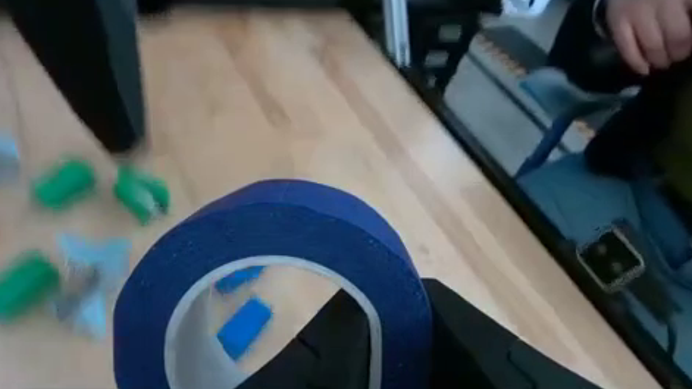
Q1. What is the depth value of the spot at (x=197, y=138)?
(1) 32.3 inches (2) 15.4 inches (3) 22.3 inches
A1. (2) 15.4 inches

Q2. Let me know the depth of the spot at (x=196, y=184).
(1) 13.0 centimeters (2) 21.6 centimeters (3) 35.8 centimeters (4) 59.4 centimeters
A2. (3) 35.8 centimeters

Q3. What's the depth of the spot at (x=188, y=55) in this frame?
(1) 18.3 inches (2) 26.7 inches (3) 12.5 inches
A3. (1) 18.3 inches

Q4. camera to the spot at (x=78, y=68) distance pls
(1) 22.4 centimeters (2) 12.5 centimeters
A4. (2) 12.5 centimeters

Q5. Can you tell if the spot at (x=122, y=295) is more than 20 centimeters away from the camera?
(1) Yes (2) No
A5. (2) No

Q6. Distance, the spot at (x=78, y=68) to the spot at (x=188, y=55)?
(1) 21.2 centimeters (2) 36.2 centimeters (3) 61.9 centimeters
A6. (2) 36.2 centimeters

